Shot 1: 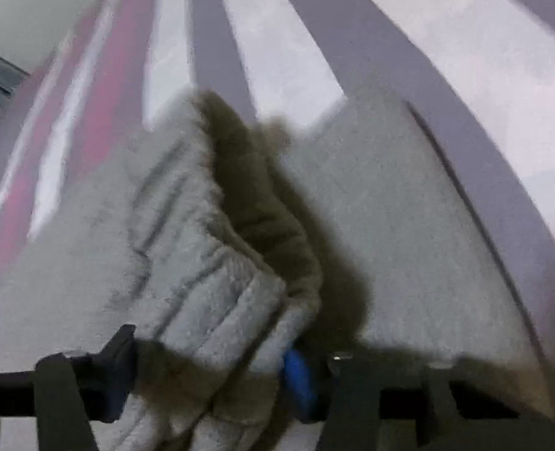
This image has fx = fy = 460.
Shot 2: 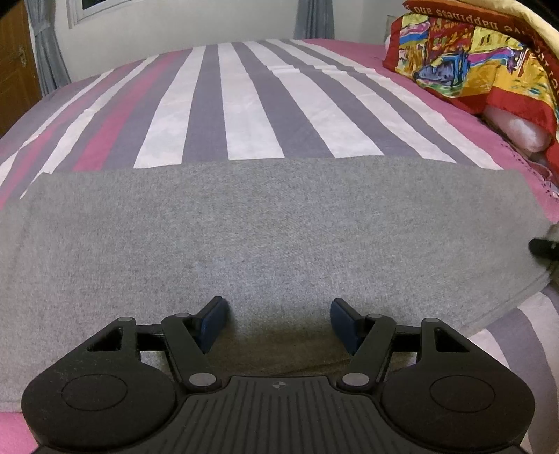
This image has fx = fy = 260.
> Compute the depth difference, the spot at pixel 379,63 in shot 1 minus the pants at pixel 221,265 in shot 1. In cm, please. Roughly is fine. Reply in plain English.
The distance from the camera to the spot at pixel 379,63 in shot 1 exceeds that to the pants at pixel 221,265 in shot 1 by 11 cm.
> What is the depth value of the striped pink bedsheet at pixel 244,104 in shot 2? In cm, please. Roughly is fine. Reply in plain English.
The striped pink bedsheet at pixel 244,104 in shot 2 sits 33 cm from the camera.
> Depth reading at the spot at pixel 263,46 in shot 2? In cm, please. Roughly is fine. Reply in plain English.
The spot at pixel 263,46 in shot 2 sits 71 cm from the camera.
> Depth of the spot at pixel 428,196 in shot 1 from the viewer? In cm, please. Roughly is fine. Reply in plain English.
The camera sees the spot at pixel 428,196 in shot 1 at a depth of 18 cm.
